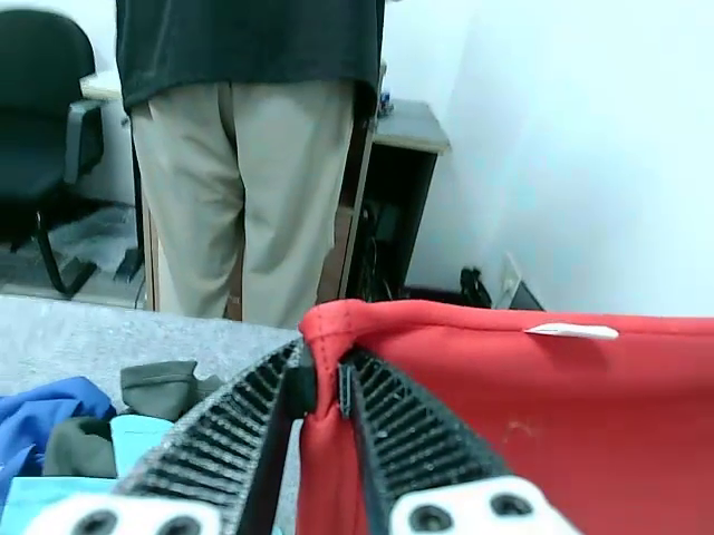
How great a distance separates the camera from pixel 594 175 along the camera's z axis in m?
1.04

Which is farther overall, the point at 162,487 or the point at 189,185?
the point at 189,185

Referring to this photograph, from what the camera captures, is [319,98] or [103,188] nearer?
[319,98]

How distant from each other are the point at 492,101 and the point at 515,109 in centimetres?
8.7

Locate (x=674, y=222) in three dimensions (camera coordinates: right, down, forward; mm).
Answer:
(562, -66, 867)

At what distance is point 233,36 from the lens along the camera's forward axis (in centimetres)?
63.1

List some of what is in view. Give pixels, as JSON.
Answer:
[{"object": "red shirt", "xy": [536, 424]}]

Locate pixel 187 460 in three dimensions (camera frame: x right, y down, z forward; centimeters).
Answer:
(-2.6, 3.4, 8.6)

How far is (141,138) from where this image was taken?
757mm

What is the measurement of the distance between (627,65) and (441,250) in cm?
70.8

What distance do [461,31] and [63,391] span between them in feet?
4.16

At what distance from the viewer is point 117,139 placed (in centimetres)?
163.1

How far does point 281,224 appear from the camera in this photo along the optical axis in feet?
2.59

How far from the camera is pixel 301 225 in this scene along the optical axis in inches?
31.75

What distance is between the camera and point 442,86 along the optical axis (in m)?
1.38

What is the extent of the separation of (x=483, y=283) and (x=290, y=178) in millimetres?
899

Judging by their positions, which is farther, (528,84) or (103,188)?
(103,188)

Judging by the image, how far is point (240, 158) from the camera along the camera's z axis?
2.484ft
